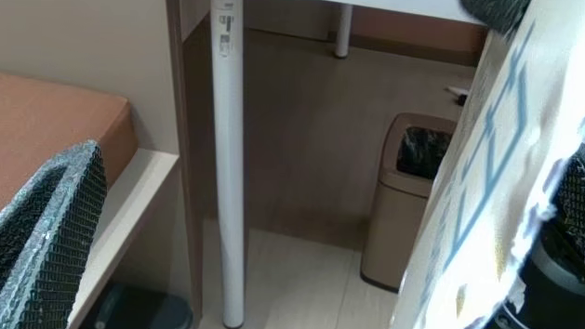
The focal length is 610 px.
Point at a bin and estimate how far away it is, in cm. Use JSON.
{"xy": [417, 136], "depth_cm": 112.7}
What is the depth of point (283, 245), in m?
1.236
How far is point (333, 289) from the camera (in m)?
1.175
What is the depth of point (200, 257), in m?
1.058
